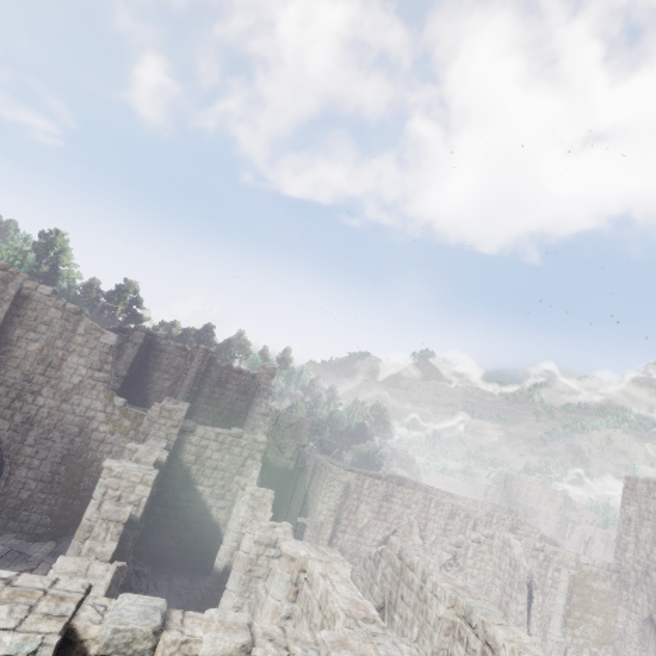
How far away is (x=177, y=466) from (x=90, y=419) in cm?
485

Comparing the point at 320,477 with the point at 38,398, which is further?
the point at 320,477

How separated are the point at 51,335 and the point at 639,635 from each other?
38.0 m

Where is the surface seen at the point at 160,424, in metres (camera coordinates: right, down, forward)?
(-8.55, 5.07, 24.34)

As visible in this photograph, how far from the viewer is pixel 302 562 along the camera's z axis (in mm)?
10377

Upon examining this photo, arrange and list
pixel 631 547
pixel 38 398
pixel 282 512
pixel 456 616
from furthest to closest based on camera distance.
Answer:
pixel 282 512 > pixel 631 547 > pixel 38 398 > pixel 456 616

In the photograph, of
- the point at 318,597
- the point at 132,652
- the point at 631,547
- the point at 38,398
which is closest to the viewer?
the point at 132,652

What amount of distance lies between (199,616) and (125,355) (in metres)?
28.7

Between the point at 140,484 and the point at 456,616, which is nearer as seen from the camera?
the point at 456,616

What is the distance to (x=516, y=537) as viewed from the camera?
26.6m

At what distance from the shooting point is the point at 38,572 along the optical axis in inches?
658

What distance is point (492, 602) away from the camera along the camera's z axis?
81.8ft

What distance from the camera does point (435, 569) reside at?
44.1 feet

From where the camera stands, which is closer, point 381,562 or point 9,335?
point 381,562

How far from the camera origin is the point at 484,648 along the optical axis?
974 cm

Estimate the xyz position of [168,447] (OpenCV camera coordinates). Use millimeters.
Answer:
(-8123, 6321, 24304)

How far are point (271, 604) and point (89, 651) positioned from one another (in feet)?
19.3

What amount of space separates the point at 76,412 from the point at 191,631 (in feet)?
68.4

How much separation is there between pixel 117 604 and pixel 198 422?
94.9 ft

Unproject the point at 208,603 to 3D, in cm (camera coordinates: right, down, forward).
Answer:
(-485, 1149, 1907)

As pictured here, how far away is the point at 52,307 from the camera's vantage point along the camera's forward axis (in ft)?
79.5

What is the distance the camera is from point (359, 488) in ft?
96.0

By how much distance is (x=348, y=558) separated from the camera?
93.2 ft
